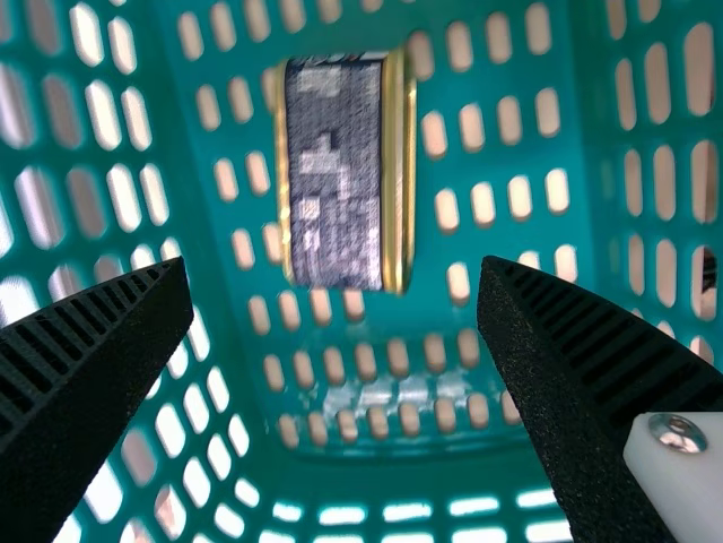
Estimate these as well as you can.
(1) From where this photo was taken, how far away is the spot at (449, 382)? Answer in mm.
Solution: Maybe 230 mm.
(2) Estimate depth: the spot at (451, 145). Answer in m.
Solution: I'd estimate 0.196 m.
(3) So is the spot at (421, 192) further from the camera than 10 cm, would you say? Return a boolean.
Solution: true
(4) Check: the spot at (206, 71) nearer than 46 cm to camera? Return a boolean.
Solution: true
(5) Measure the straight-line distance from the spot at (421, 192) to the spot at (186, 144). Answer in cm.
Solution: Close to 11.4 cm.
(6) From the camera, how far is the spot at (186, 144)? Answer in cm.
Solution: I'd say 21.0 cm.
